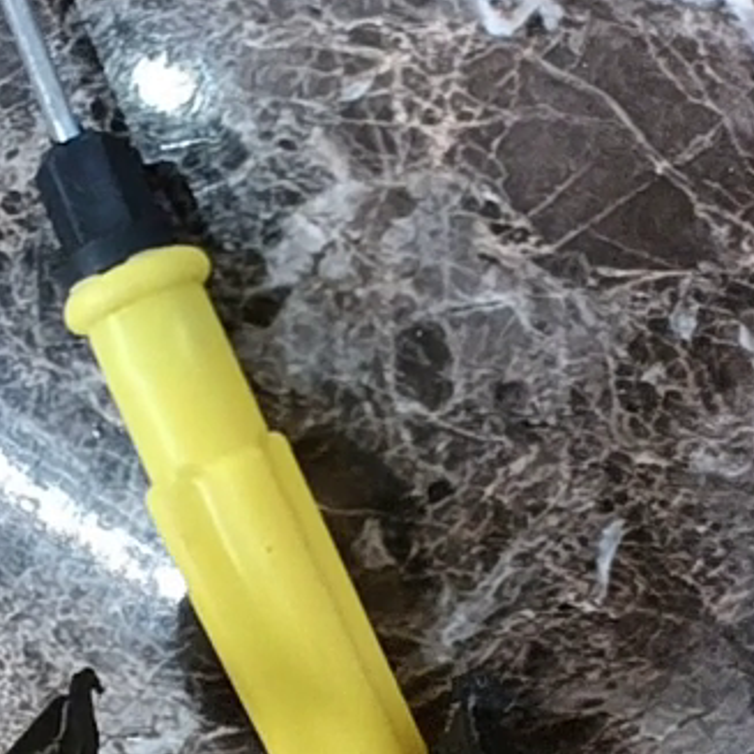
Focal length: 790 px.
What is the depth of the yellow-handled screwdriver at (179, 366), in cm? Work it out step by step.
Physical span ≈ 1.5 cm
Edge pixels: (114, 396), (230, 344)
Span in pixels = sqrt((230 - 114)^2 + (396 - 344)^2) = 127 px
Depth = focal length * physical span / span in pixels = 790 * 1.5 / 127 = 9.3 cm
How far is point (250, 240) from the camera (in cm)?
10.4
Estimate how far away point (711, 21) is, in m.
0.085
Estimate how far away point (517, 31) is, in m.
0.092
